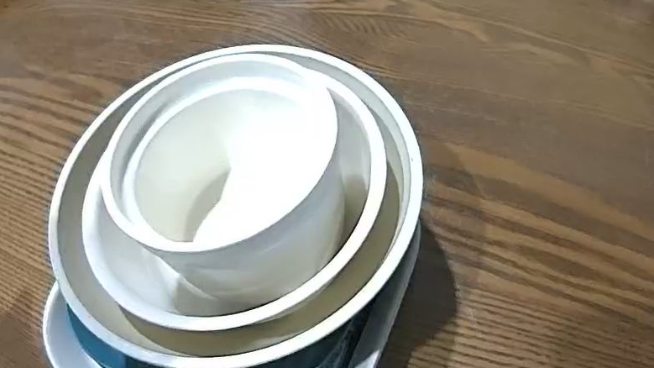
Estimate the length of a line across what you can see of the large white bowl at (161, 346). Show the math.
True span ≈ 14.0 cm
Edge pixels: (54, 274), (416, 141)
Span in pixels = √((416 − 54)² + (274 − 141)²) = 386 px
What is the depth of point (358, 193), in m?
0.18
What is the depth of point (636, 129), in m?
0.24
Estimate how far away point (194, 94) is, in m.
0.20
